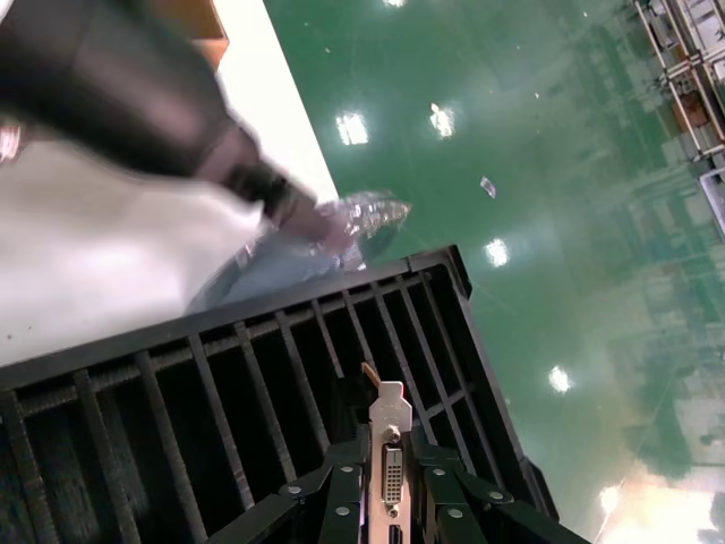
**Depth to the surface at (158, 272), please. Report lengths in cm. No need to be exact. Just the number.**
47

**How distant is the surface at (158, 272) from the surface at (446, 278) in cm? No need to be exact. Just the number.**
32

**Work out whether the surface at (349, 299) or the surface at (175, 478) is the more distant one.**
surface at (349, 299)

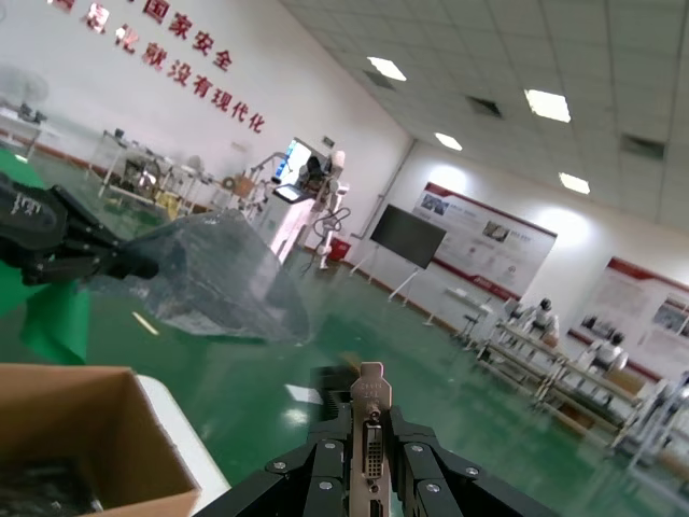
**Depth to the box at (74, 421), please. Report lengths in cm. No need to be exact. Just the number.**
58

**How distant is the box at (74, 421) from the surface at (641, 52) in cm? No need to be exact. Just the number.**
489

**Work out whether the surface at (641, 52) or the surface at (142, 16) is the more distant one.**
surface at (142, 16)

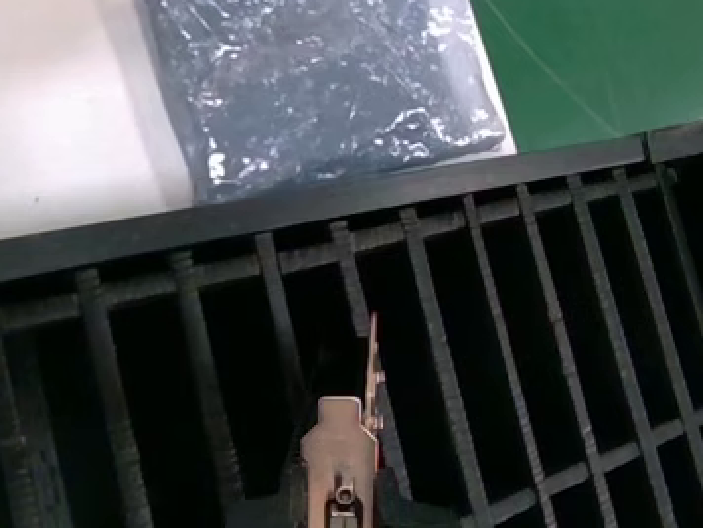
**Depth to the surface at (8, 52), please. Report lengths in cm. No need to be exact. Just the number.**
41

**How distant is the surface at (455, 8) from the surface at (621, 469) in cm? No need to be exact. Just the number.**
33

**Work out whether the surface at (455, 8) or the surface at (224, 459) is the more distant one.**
surface at (455, 8)

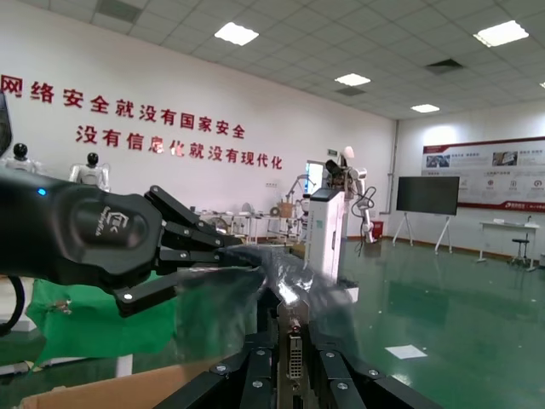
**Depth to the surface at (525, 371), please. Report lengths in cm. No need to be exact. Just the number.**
234

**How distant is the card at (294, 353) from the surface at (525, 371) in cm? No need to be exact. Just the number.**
303

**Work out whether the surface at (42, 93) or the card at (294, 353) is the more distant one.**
surface at (42, 93)

